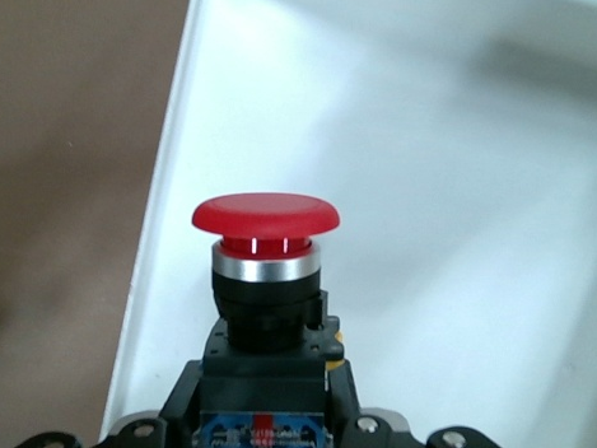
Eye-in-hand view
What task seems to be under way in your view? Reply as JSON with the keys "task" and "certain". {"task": "unclear; no object is visibly being handled, and the view shows a red push button over a mostly bare white surface", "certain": false}
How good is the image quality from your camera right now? The picture is a little soft and grainy, with bright glare and soft shadows on the white surface.
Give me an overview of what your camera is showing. A red mushroom-shaped push button with a silver collar and black base stands near the bottom centre, with black mechanical parts and a strip of blue around it. Behind it is a smooth white surface with a raised left edge, and beyond that edge is a plain brown area.
What depth does the camera see the red button at [264, 218] at in centimetres? Roughly is fine. Reply in plain English. Relative to the camera, the red button at [264, 218] sits at a depth of 13cm.
which is nearer, point [458, 232] or point [21, 302]
Reply in plain English. Of point [458, 232] and point [21, 302], the one in front from the camera's view is point [458, 232].
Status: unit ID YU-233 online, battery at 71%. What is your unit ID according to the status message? My unit ID is YU-233.
Say the depth of point [595, 93]. In centimetres, please. Roughly is fine. Reply in plain English. The depth of point [595, 93] is 19cm.
